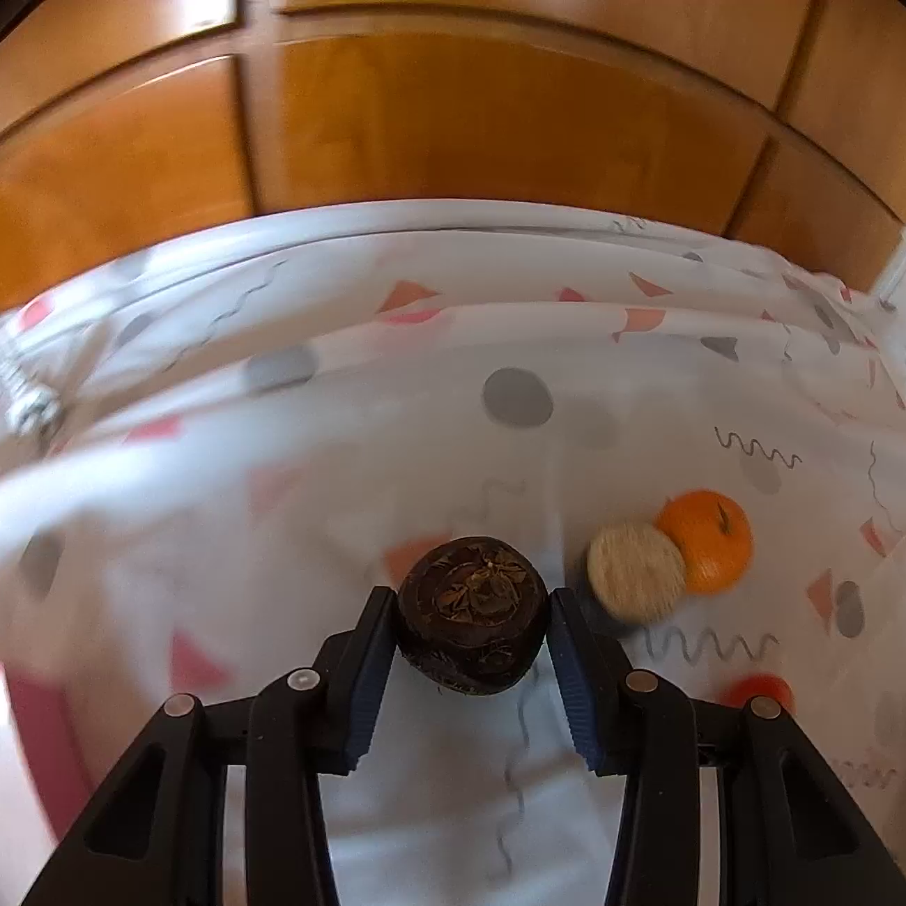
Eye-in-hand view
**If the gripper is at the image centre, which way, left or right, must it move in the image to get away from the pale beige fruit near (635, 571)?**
left

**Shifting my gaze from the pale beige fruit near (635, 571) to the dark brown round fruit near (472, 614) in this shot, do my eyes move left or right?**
left

